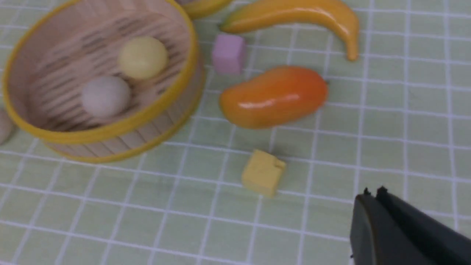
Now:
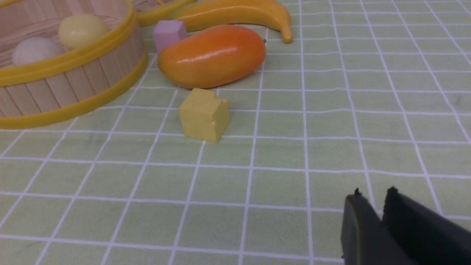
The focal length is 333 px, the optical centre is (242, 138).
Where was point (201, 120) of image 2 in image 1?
[260, 187]
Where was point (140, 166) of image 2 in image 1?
[206, 220]
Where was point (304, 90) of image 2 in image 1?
[361, 137]
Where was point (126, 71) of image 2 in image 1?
[185, 104]
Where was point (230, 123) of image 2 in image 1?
[285, 175]
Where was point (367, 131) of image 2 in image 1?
[419, 202]
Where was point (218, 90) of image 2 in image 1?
[274, 129]
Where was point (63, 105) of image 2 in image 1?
[133, 147]
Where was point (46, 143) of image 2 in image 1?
[122, 183]
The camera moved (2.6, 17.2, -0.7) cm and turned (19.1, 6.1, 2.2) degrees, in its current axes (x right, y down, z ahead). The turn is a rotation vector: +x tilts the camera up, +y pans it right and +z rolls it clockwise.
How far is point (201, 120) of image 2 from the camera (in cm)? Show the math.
In image 1: (260, 187)
Lens distortion: small
Without the rotation = (260, 187) rotated by (-19.1, -6.1, -2.2) degrees = (229, 311)
Shift in y = 311 - 120 = 191 px
Pixels from centre = 311 - 138 = 173 px
Depth = (focal length · move down - pixels from centre · move ahead) / shift = (333 · 17.2 - 173 · (-0.7)) / 191 = (5727.6 - (-121.1)) / 191 = 5848.7 / 191 = 30.6 cm
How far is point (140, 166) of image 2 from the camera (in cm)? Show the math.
In image 1: (206, 220)
Lens distortion: small
Without the rotation = (206, 220) rotated by (-19.1, -6.1, -2.2) degrees = (167, 359)
Shift in y = 359 - 166 = 193 px
Pixels from centre = 359 - 138 = 221 px
Depth = (focal length · move down - pixels from centre · move ahead) / shift = (333 · 17.2 - 221 · (-0.7)) / 193 = (5727.6 - (-154.7)) / 193 = 5882.3 / 193 = 30.5 cm
